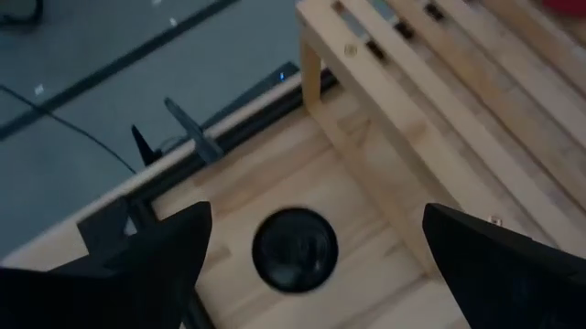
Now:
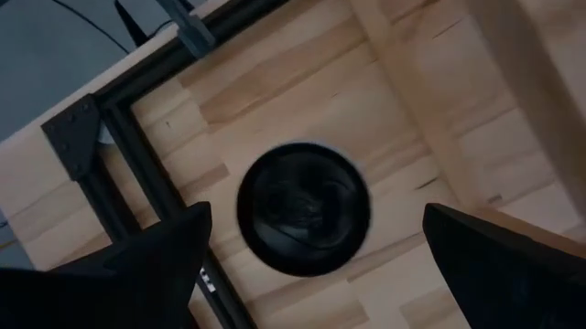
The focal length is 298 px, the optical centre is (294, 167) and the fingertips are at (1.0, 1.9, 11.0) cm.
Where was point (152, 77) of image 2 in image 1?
[171, 180]
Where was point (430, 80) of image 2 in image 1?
[381, 172]
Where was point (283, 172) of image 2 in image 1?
[281, 227]
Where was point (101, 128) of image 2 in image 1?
[127, 222]
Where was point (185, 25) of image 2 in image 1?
[201, 141]
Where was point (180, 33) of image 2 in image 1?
[197, 147]
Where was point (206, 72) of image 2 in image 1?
[214, 175]
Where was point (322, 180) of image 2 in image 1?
[308, 228]
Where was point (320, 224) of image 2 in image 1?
[306, 263]
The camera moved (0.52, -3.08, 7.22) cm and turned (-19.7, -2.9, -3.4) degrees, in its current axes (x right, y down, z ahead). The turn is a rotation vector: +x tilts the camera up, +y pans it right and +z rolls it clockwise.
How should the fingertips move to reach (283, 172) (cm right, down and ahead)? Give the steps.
Match in image 1: (281, 227)
Lens distortion: small
With the camera's turn undone = (281, 227) rotated by (19.7, 2.9, 3.4) degrees = (296, 123)
Parallax in y = 123 − 172 = -49 px
Pixels from centre = 123 − 167 = -44 px
Depth = (focal length × move down − pixels from centre × move ahead) ÷ parallax = (298 × (-3.08) − (-44) × 7.22) ÷ (-49) = (-917.84 − (-317.68)) ÷ (-49) = -600.16 ÷ (-49) = 12.2 cm
Right of the camera = (x − centre x) × depth ÷ focal length = (283 − 294) × 12.2 ÷ 298 = -0.5 cm
Down from the camera = (y − centre y) × depth ÷ focal length = (172 − 167) × 12.2 ÷ 298 = 0.2 cm
From the fingertips = (right, down, depth) − fingertips = (-0.5, 0.2, 12.2) − (1.0, 1.9, 11.0) = (-1.5, -1.7, 1.2) cm
Is that point where the fingertips would close? no
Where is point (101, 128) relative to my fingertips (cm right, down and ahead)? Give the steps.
Match in image 1: (127, 222)
Lens distortion: small
With the camera's turn undone = (127, 222) rotated by (19.7, 2.9, 3.4) degrees = (146, 109)
Parallax in x = 146 − 101 = 45 px
Pixels from centre = 146 − 294 = -148 px
Depth = (focal length × move right − pixels from centre × move ahead) ÷ parallax = (298 × 0.52 − (-148) × 7.22) ÷ 45 = (154.96 − (-1068.56)) ÷ 45 = 1223.52 ÷ 45 = 27.2 cm
Right of the camera ≈ -18.0 cm
Down from the camera ≈ -3.6 cm
From the fingertips = (right, down, depth) − fingertips = (-18.0, -3.6, 27.2) − (1.0, 1.9, 11.0) = (-19.0, -5.5, 16.2) cm
Is that point where the fingertips would close? no
